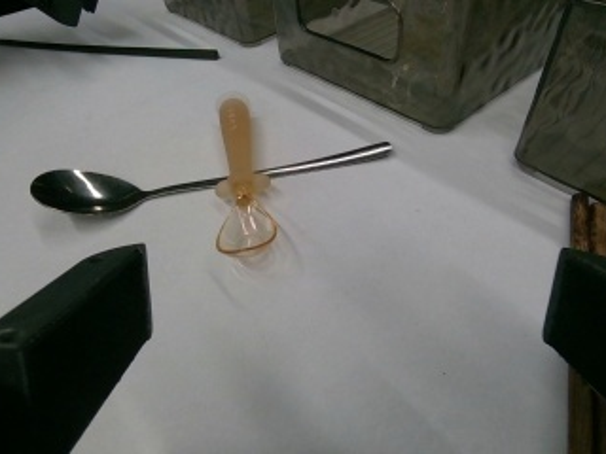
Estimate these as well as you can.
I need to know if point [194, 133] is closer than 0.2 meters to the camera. No
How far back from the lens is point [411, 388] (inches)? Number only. 5.4
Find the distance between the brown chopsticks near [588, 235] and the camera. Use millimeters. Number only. 166
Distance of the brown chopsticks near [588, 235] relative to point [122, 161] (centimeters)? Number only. 24.1
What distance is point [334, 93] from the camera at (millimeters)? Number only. 269
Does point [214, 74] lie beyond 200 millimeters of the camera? Yes
